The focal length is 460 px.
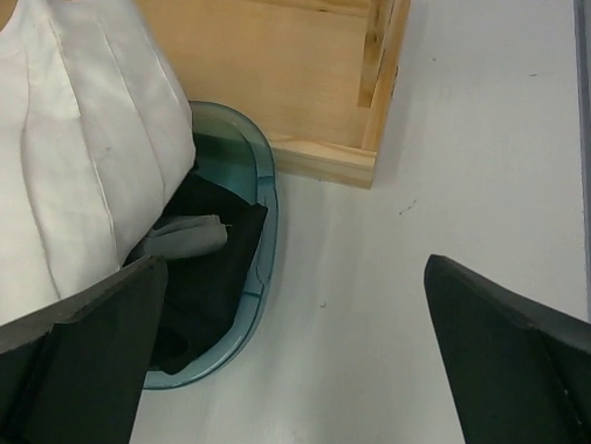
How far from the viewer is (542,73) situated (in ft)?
1.671

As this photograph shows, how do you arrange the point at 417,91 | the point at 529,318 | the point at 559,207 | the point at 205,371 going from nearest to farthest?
1. the point at 529,318
2. the point at 205,371
3. the point at 559,207
4. the point at 417,91

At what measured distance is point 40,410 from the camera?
0.079 m

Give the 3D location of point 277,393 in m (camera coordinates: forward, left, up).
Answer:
(0.410, 0.016, -0.151)

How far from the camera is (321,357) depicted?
1.373ft

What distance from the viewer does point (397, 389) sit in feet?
1.332

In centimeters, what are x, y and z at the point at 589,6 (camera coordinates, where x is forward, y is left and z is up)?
(56.4, -37.4, 27.4)

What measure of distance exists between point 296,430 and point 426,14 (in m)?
0.484

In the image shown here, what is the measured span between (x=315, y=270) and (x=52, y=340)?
37.0cm

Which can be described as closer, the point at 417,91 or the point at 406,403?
the point at 406,403

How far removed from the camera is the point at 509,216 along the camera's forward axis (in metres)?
0.454

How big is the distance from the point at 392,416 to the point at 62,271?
0.951 ft

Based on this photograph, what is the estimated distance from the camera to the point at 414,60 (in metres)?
0.525

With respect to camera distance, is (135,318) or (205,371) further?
(205,371)

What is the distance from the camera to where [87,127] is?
12.95 inches

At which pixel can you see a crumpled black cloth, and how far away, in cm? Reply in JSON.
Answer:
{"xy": [207, 281], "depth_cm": 34.5}

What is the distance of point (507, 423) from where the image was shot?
94mm

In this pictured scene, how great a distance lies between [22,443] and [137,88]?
32.4 cm
